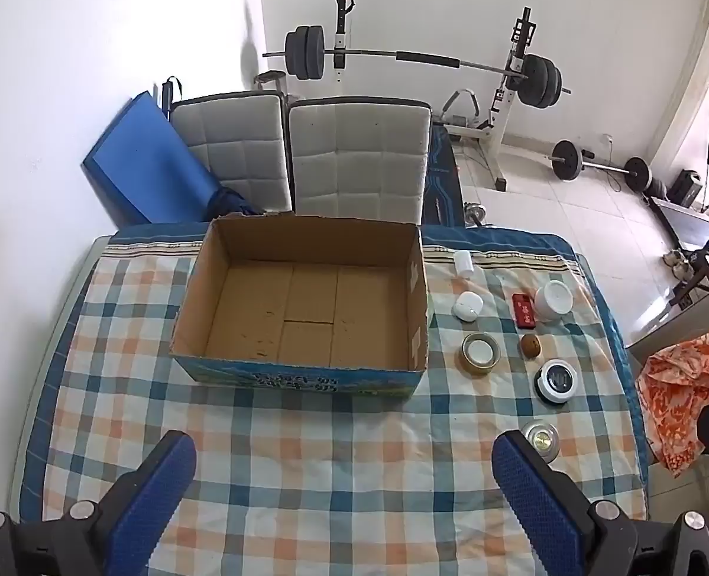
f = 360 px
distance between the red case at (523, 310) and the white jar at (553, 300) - 5.7 cm
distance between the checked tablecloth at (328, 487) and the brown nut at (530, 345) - 37.0 cm
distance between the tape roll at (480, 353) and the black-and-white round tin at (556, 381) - 13.1 cm
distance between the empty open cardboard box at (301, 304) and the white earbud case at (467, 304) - 26.3 cm
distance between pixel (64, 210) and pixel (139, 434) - 53.2 cm
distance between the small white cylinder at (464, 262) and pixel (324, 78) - 173.4 cm
